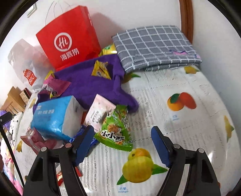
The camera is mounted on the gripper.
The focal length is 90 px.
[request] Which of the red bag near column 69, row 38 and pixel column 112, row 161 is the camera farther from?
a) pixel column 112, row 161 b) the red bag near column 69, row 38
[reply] b
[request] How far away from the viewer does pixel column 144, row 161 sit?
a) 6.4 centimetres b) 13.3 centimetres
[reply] b
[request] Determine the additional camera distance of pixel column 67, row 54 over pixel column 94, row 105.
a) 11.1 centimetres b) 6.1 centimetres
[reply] a
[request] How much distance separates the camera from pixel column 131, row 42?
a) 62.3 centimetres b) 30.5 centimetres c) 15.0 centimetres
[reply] b
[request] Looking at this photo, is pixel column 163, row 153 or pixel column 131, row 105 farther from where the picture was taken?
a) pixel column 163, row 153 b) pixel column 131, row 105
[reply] b
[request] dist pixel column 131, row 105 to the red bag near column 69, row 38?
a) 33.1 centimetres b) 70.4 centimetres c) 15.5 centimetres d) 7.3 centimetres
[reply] a
